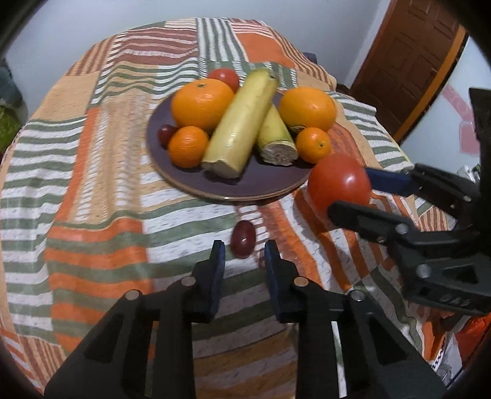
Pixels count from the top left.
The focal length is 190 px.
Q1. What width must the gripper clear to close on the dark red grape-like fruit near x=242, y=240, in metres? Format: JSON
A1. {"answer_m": 0.017}

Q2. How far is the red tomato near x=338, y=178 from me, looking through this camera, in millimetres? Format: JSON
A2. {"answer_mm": 108}

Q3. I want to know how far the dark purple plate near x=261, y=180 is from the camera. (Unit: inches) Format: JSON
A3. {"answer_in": 6.7}

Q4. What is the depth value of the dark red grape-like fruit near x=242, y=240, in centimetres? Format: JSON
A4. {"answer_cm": 12.6}

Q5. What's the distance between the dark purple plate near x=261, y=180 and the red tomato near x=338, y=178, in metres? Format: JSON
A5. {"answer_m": 0.076}

